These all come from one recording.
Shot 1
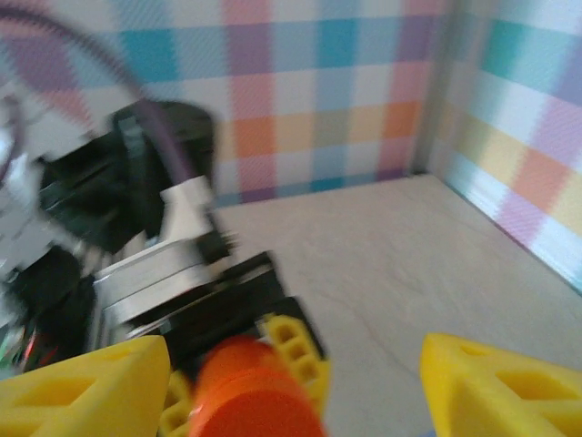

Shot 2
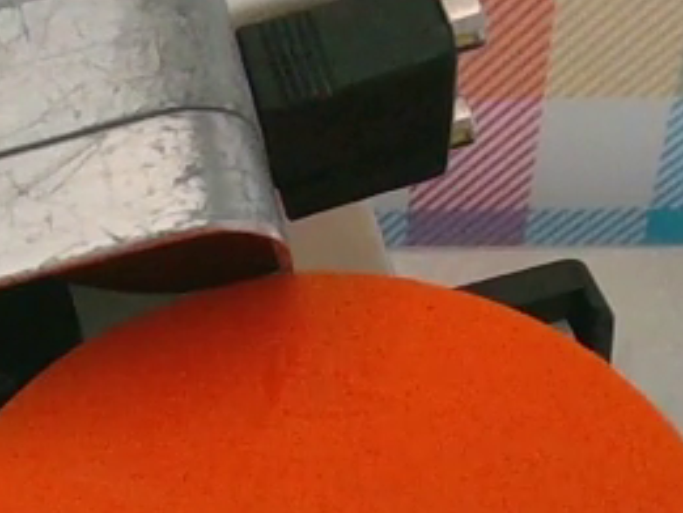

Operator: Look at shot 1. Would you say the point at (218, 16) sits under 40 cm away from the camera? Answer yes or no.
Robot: no
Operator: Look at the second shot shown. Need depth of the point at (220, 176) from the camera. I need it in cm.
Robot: The camera is 7 cm from the point at (220, 176).
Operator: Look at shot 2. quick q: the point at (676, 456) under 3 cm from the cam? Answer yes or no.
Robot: no
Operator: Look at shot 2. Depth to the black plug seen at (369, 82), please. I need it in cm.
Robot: Approximately 8 cm.
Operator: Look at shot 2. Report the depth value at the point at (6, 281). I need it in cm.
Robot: Roughly 7 cm from the viewpoint.
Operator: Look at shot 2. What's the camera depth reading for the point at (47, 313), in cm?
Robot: Around 7 cm.
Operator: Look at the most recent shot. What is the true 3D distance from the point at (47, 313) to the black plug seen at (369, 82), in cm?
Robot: Around 3 cm.
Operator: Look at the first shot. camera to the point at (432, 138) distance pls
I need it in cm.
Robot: Looks like 86 cm.
